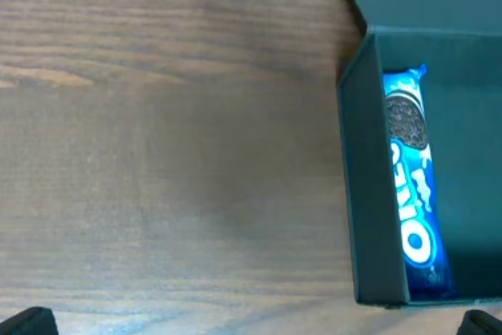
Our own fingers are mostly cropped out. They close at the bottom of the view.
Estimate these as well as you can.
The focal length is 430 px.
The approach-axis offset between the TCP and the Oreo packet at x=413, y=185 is 8.1 inches.
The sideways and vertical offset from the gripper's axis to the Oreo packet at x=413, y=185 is 4.6 inches right and 2.7 inches down.
